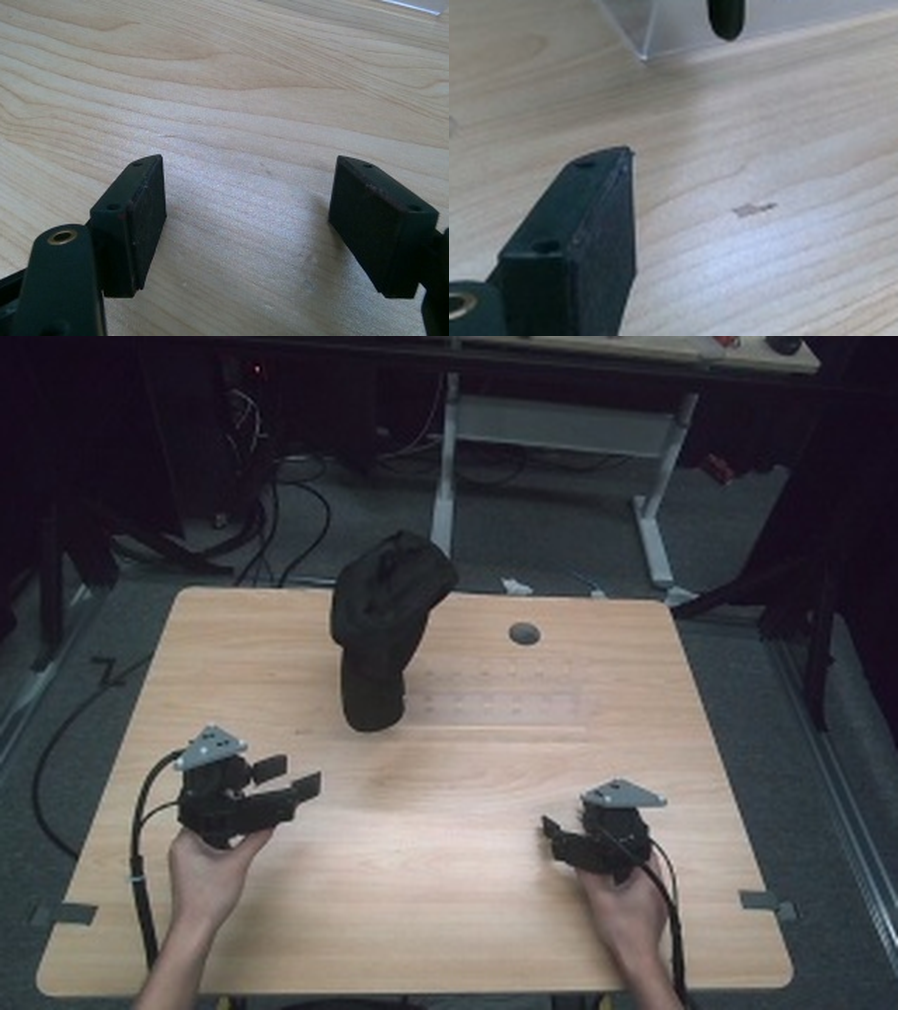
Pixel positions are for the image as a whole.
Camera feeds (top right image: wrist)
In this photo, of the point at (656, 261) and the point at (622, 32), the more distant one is the point at (622, 32).
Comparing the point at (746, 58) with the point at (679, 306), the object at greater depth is the point at (746, 58).
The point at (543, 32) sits 0.278 metres from the camera.
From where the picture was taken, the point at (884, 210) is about 0.258 metres away.
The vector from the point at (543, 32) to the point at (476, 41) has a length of 0.029 metres.
